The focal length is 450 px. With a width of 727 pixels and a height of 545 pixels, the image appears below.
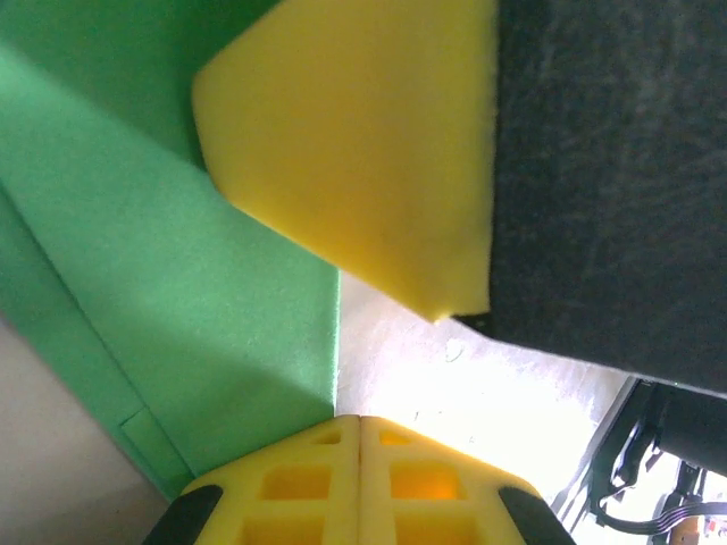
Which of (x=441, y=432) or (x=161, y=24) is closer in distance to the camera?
(x=161, y=24)

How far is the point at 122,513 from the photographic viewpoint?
0.063 m

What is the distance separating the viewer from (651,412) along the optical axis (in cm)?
30.5

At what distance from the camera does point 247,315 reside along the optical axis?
68 millimetres

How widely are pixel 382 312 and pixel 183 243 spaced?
0.046 metres

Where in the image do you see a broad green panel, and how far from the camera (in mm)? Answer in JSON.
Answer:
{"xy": [170, 262], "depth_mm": 59}

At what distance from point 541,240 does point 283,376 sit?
0.053 m

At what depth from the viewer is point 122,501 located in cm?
6.2

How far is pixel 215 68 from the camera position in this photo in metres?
0.046

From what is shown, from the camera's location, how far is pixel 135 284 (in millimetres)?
56

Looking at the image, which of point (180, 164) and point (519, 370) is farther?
point (519, 370)

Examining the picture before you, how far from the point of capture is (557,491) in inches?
8.85

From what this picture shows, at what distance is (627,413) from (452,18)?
0.329 metres

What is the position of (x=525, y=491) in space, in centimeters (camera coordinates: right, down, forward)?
(2.4, 3.1, 6.3)

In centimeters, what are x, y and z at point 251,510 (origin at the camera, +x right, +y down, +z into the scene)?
(-1.4, 3.1, 5.9)

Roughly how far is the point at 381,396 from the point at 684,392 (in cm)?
30.2

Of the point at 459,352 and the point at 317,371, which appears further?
the point at 459,352

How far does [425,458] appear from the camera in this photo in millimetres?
72
